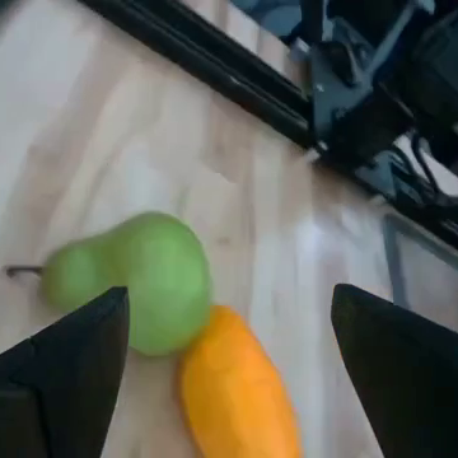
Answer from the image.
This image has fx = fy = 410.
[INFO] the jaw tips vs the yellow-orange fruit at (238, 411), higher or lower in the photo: Higher.
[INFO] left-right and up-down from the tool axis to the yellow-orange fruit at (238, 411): Right: 1 cm and down: 10 cm.
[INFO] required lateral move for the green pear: Left.
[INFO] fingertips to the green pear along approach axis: 10 cm.
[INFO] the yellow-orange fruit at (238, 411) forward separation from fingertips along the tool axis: 7 cm.
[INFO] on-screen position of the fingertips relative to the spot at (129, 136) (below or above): Below.
